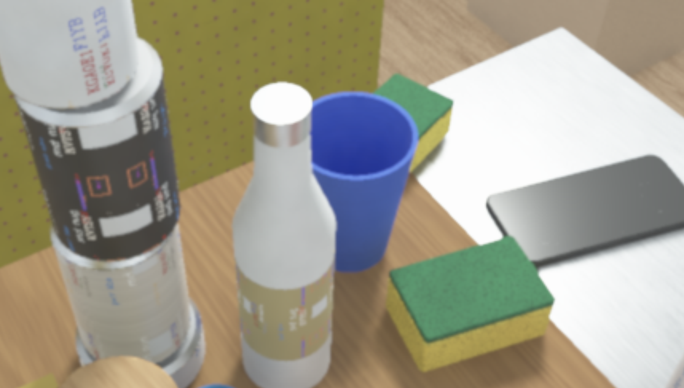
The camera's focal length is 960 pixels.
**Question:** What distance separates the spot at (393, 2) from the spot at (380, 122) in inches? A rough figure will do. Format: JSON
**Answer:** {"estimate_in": 71}

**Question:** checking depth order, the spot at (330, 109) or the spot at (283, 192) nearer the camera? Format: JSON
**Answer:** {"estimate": "spot at (283, 192)"}

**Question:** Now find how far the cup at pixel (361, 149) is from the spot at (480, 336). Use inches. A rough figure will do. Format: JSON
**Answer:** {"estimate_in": 6}

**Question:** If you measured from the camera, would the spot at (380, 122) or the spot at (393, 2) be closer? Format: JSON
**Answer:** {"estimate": "spot at (380, 122)"}

